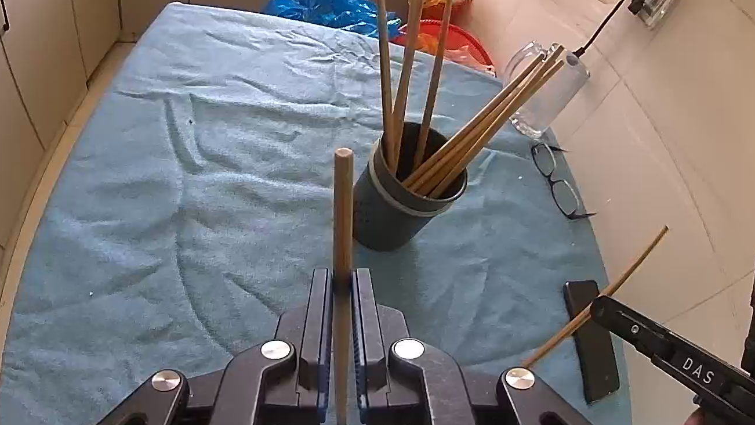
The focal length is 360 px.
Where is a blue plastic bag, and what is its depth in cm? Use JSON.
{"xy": [330, 0], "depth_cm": 81.4}
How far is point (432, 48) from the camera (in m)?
0.933
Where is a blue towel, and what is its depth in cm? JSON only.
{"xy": [185, 225], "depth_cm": 29.3}
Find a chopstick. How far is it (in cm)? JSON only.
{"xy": [436, 76], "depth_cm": 27.8}
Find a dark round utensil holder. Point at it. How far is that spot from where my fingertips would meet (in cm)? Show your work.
Where the fingertips would meet: at (341, 280), depth ≈ 13.1 cm
Dark round utensil holder: at (391, 212), depth ≈ 28.4 cm
Ahead = object depth − fingertip depth = 28.4 − 13.1 = 15.3 cm
Right of the fingertips ≈ 4.0 cm
Down from the fingertips ≈ -1.5 cm
Distance = √(ahead² + right² + down²) = √(15.3² + 4.0² + (-1.5)²) = 15.9 cm
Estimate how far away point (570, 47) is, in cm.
66.5
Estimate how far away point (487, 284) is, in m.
0.351
